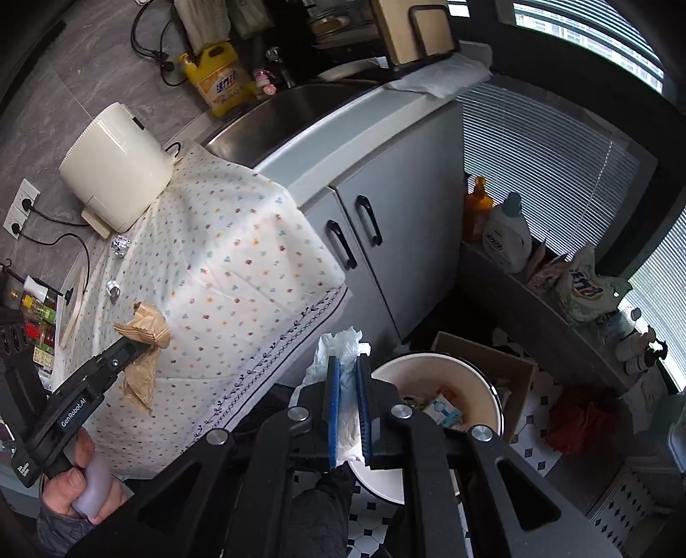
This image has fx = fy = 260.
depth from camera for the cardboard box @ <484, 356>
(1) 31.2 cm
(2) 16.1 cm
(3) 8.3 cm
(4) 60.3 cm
4
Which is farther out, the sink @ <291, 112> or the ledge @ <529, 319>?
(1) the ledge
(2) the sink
1
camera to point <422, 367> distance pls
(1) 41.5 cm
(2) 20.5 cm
1
